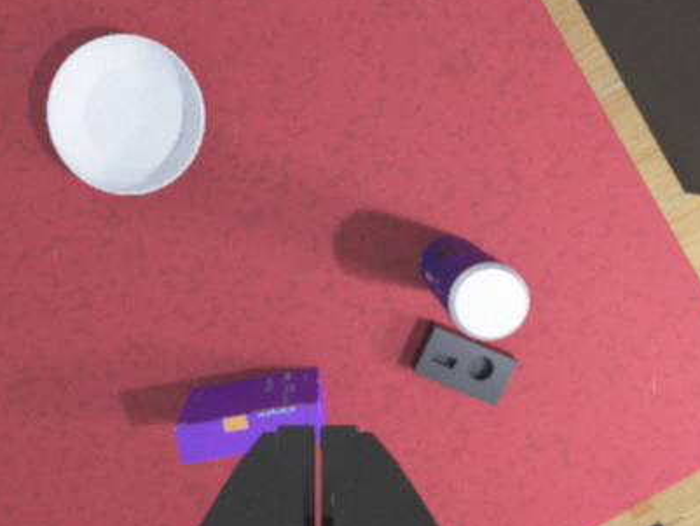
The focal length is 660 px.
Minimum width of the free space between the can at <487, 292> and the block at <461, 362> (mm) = 24
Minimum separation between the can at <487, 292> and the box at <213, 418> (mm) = 119
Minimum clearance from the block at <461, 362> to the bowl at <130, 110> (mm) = 244
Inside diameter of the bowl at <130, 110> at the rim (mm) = 122
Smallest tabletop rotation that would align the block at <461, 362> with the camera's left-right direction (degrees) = 24
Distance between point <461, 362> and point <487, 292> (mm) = 140
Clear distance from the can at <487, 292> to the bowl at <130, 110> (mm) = 206
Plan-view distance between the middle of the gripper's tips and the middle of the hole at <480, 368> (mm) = 194
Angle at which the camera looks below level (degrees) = 79
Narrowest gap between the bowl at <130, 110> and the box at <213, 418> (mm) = 180
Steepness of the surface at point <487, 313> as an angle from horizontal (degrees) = 0
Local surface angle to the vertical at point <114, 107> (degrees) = 90
